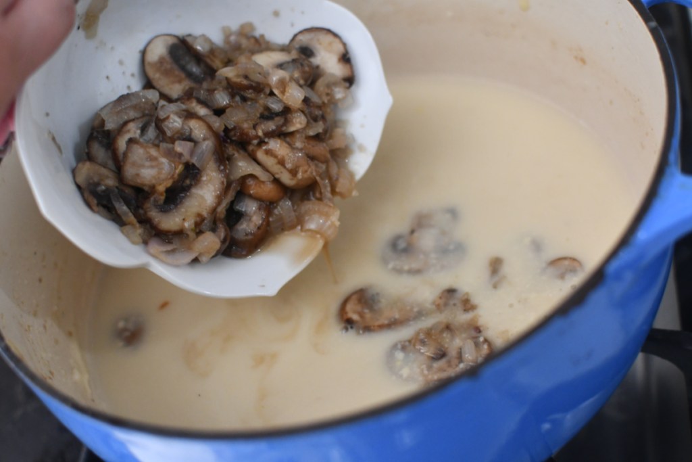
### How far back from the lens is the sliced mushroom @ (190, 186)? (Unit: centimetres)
38.9 cm

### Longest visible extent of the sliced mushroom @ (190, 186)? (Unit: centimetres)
3.8 cm

